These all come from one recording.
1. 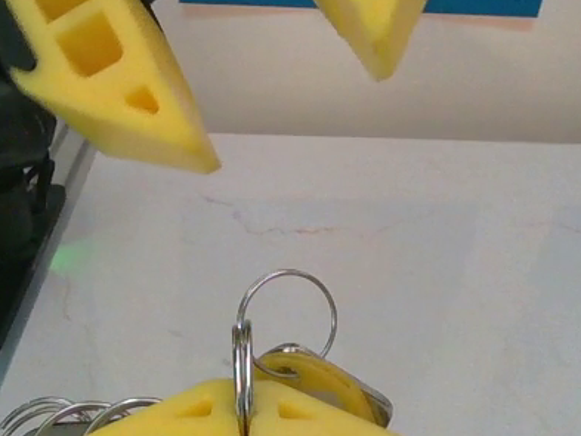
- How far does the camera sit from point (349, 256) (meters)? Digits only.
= 0.461
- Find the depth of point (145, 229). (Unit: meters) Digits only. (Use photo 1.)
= 0.466
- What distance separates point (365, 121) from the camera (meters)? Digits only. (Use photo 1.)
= 0.726
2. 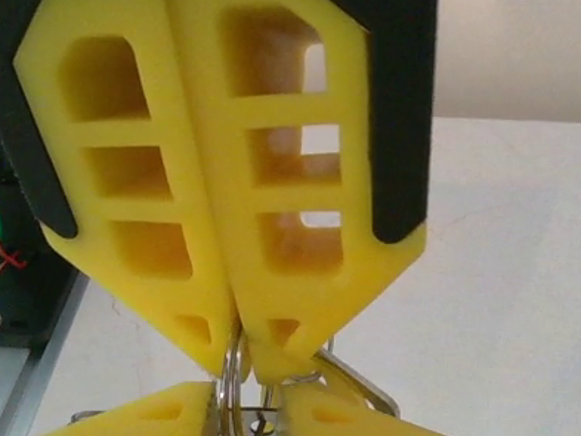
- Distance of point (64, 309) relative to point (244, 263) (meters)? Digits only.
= 0.314
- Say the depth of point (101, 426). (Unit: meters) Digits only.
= 0.073
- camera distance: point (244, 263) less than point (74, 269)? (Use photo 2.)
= yes
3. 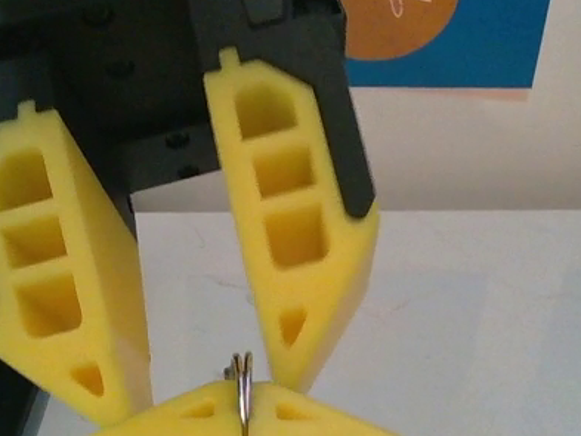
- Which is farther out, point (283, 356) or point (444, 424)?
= point (444, 424)
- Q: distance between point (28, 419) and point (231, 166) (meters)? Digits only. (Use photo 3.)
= 0.322
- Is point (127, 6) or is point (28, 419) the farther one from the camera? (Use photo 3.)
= point (28, 419)
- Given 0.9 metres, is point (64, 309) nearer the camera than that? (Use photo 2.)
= yes
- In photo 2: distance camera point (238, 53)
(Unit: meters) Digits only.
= 0.063
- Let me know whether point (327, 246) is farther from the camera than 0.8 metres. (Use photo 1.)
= no
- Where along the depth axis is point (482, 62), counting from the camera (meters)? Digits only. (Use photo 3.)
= 0.684
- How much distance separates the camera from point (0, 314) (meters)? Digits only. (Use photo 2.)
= 0.334
